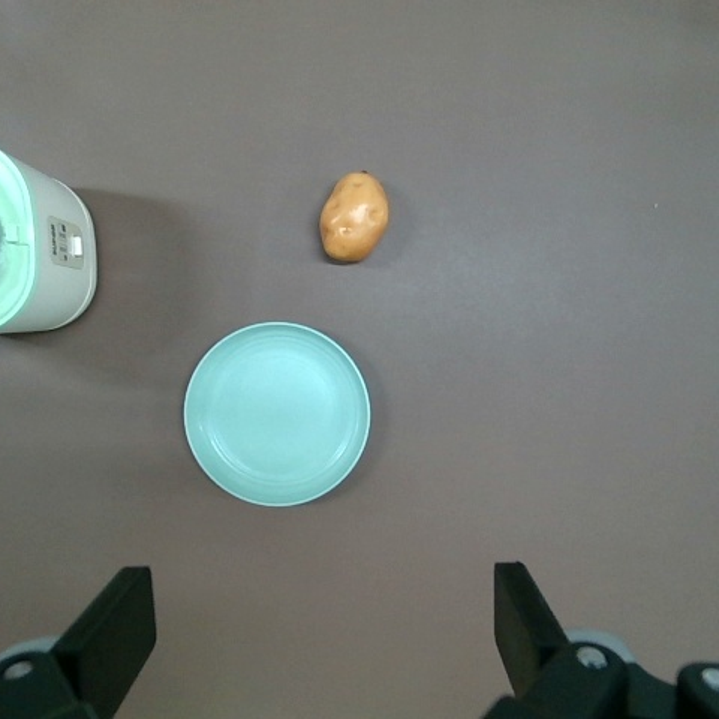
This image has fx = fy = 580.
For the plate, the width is twenty centimetres.
